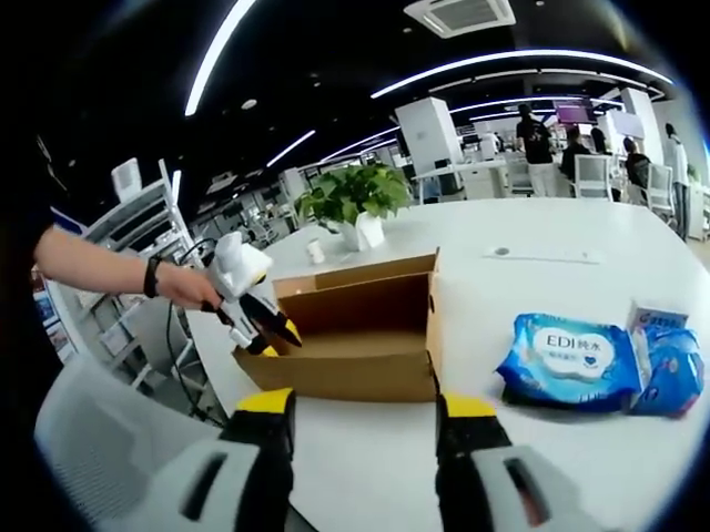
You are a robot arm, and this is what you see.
Query: Is the potted plant at pixel column 355, row 197 further away from the camera than the round white table at pixel column 533, row 277?
1. No
2. Yes
Result: 2.
Query: Pick the nearer of the box at pixel column 355, row 338 and the point at column 428, row 135.
1. the box at pixel column 355, row 338
2. the point at column 428, row 135
Result: 1.
Query: the depth at the point at column 418, row 303?
1. 0.09 m
2. 0.18 m
3. 0.04 m
4. 0.35 m
Result: 4.
